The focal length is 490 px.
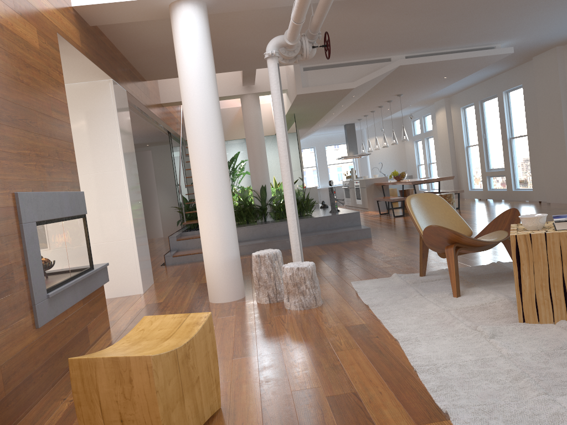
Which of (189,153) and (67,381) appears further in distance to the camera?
(189,153)

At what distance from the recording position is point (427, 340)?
106 inches

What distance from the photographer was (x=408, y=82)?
9.01m

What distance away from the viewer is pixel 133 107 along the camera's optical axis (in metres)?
6.82

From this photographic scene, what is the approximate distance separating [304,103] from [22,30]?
5618mm

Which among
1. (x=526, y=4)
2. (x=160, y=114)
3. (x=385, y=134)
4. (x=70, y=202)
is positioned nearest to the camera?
(x=70, y=202)

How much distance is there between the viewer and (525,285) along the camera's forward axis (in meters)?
2.74

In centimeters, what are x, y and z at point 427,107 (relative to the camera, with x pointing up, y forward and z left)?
(313, 1465, -429)

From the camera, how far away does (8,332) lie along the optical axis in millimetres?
2339

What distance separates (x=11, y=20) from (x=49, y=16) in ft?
2.25

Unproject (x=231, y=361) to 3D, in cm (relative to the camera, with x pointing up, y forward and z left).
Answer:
(-85, 279, 29)

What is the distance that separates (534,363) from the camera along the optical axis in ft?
7.34

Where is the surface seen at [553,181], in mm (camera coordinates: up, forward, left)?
(558, 8923, -4915)

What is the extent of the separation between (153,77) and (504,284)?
5.42 metres

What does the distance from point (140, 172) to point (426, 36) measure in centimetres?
836

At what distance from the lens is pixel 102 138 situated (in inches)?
201

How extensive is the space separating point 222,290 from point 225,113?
8.94 m

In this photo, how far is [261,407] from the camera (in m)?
2.17

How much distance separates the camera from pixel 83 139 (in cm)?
510

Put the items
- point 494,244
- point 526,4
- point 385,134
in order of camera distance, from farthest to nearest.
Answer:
point 385,134, point 526,4, point 494,244

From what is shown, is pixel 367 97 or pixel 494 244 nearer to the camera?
pixel 494 244

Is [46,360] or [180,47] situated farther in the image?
[180,47]

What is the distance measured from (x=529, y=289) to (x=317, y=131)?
527 inches
